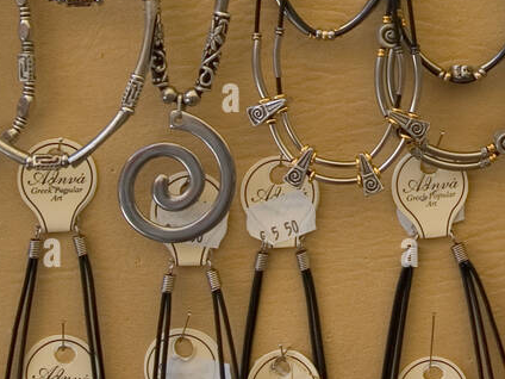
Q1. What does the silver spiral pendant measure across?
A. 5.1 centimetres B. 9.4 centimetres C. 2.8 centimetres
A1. A

